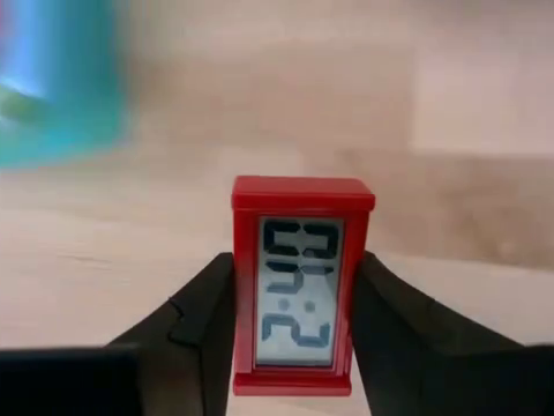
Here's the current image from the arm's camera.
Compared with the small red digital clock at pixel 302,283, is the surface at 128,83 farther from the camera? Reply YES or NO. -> YES.
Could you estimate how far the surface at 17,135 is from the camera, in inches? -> 7.9 inches.
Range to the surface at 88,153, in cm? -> 20.0 centimetres.
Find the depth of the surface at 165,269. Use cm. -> 20.0 centimetres.
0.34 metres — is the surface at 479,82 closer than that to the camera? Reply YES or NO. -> YES.
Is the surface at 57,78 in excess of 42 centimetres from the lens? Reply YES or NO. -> NO.
